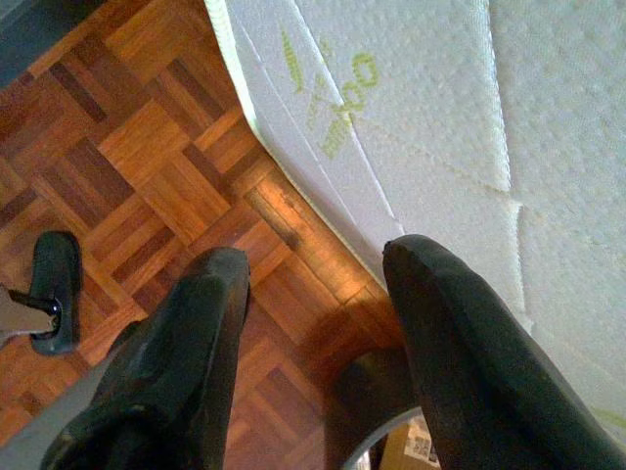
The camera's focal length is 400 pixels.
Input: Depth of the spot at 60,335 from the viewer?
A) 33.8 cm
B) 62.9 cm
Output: B) 62.9 cm
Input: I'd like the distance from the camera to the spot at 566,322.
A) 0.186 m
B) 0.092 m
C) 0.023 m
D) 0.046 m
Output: A) 0.186 m
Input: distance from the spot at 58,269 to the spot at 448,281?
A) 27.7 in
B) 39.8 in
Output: A) 27.7 in
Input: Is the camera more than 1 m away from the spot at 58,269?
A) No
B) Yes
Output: A) No
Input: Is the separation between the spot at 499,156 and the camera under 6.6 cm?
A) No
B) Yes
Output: A) No
